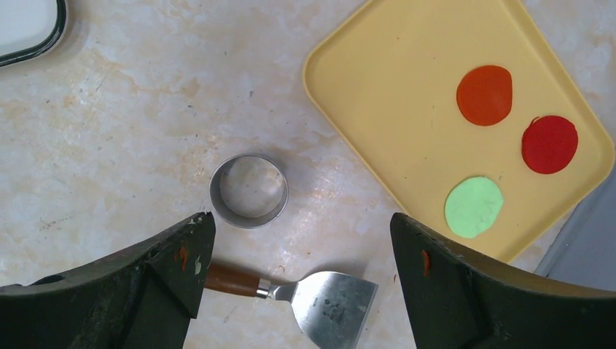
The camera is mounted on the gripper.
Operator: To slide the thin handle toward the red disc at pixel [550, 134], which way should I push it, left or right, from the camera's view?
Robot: right
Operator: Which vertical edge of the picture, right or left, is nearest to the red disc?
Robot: right
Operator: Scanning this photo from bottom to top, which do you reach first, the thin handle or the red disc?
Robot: the thin handle
